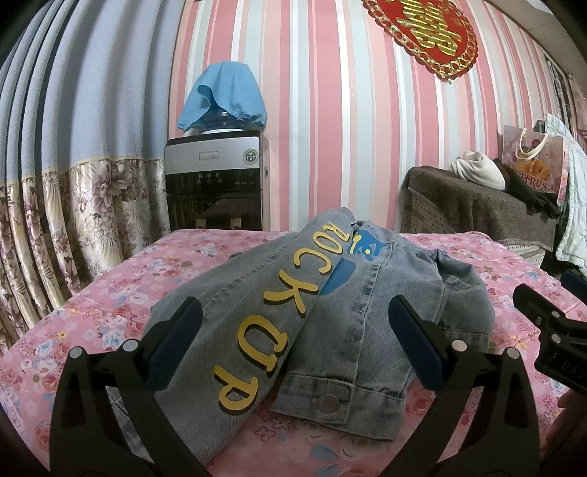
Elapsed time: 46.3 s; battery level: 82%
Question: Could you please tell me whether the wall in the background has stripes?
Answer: Yes, it has stripes.

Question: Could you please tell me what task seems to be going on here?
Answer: A robot or hand-held gripper seems to be handling or folding a garment on a bed.

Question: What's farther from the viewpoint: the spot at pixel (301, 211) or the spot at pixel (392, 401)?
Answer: spot at pixel (301, 211)

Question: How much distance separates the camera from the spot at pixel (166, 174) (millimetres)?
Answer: 688

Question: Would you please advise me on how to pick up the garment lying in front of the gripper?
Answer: Gently pinch a loose edge of the fabric and lift it slowly so it doesn't bunch up.

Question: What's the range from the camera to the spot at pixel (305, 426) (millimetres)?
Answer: 130

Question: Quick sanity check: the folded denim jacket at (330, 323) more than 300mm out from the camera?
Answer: No.

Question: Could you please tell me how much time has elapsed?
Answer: 46.3 s

